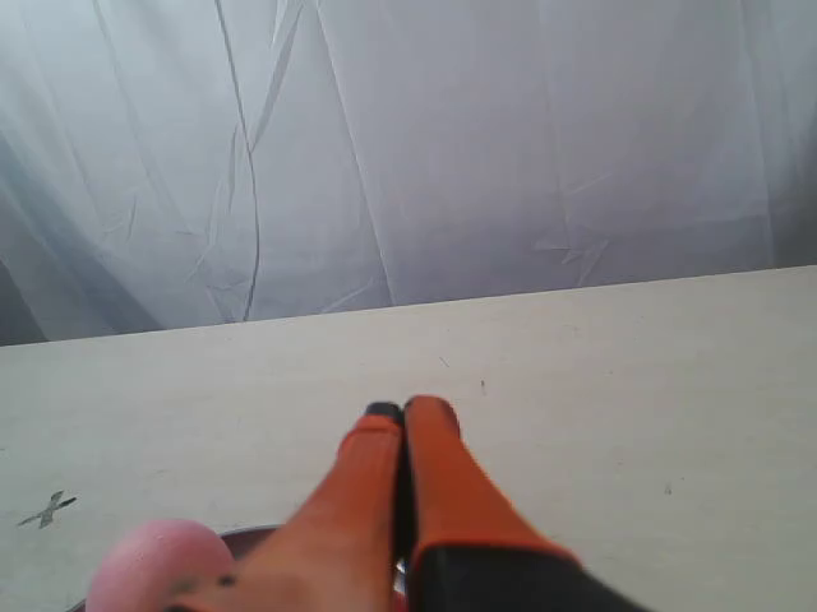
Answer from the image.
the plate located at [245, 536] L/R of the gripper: Left
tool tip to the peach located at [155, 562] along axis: 15.0 centimeters
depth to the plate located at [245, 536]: 42.5 centimeters
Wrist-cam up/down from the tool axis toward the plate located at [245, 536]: Down
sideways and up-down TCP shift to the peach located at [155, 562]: Left 12.5 centimeters and down 17.4 centimeters
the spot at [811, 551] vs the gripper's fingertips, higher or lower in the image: Lower
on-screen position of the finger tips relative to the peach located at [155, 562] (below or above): Above
